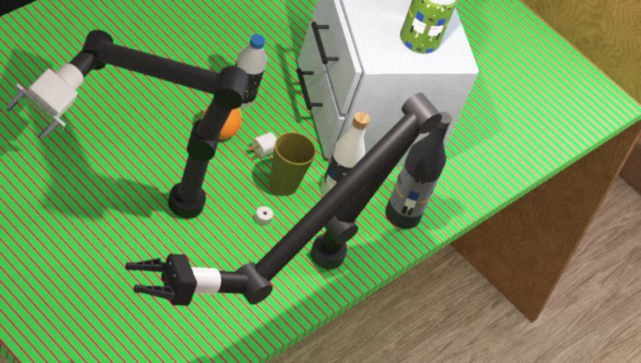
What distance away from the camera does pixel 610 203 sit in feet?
16.178

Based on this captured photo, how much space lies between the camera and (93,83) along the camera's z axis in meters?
3.636

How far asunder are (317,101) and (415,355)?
997 millimetres

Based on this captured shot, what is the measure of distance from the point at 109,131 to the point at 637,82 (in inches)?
47.78

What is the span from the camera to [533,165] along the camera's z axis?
3784 millimetres

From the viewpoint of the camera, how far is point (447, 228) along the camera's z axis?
11.840 feet

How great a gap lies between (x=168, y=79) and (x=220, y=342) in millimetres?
505

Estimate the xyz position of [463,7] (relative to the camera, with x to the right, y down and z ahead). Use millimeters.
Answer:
(330, -401, 4058)

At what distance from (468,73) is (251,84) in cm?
45.8

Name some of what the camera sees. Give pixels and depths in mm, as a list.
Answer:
- charger (263,145): 3591 mm

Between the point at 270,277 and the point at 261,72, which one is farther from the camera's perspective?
the point at 261,72

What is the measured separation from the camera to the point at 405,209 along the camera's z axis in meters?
3.537

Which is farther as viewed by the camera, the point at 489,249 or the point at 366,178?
the point at 489,249

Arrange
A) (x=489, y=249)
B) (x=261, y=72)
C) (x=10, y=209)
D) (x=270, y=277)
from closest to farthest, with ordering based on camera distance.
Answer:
(x=270, y=277), (x=10, y=209), (x=261, y=72), (x=489, y=249)

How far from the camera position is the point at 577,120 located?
3905mm

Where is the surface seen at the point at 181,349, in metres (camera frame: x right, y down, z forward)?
(-0.257, 0.311, 3.262)

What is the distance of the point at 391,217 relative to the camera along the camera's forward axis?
3.572m

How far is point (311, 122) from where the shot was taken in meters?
3.712
